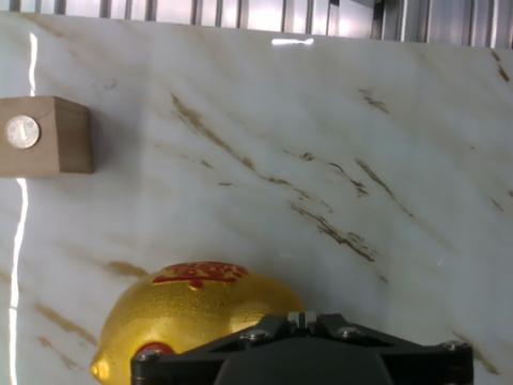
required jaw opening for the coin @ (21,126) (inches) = 1.0
